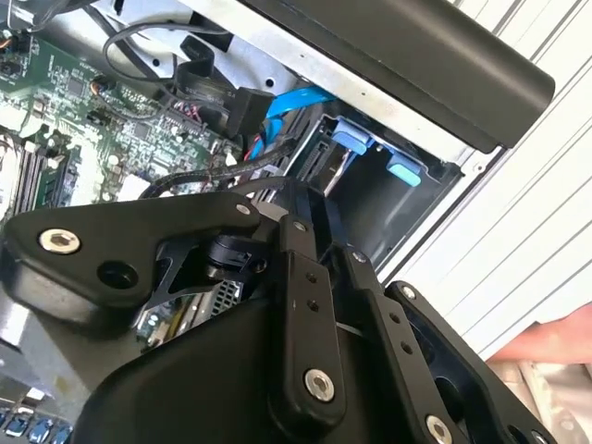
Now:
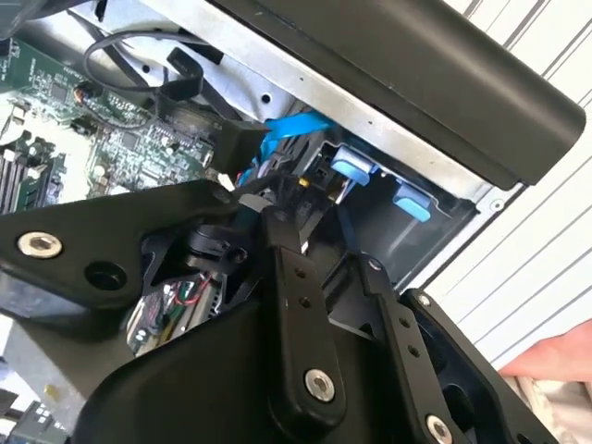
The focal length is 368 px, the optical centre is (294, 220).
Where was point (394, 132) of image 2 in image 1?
[384, 102]
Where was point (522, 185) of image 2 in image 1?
[500, 148]
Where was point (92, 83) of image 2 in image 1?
[107, 77]
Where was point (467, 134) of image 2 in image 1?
[449, 102]
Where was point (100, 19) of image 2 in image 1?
[118, 13]
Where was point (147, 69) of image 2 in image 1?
[157, 63]
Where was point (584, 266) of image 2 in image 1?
[576, 245]
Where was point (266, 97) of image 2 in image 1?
[270, 81]
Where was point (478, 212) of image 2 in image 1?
[463, 174]
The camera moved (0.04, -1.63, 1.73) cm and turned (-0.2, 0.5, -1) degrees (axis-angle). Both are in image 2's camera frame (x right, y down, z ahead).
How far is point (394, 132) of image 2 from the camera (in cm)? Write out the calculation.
In image 1: (384, 102)
Lens distortion: small
Corrected for the turn = (384, 102) rotated by (0.2, -0.5, 1) degrees = (383, 102)
Parallax in y = 102 - 132 = -30 px
Pixels from centre = 102 - 220 = -118 px
Depth = (focal length × move down - pixels from centre × move ahead) / parallax = (368 × (-1.63) - (-118) × 1.73) / (-30) = (-599.84 - (-204.14)) / (-30) = -395.7 / (-30) = 13.2 cm
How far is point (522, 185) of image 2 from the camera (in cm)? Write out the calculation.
In image 1: (500, 148)
Lens distortion: small
Corrected for the turn = (500, 148) rotated by (0.2, -0.5, 1) degrees = (497, 151)
Parallax in y = 151 - 185 = -34 px
Pixels from centre = 151 - 220 = -69 px
Depth = (focal length × move down - pixels from centre × move ahead) / parallax = (368 × (-1.63) - (-69) × 1.73) / (-34) = (-599.84 - (-119.37)) / (-34) = -480.47 / (-34) = 14.1 cm
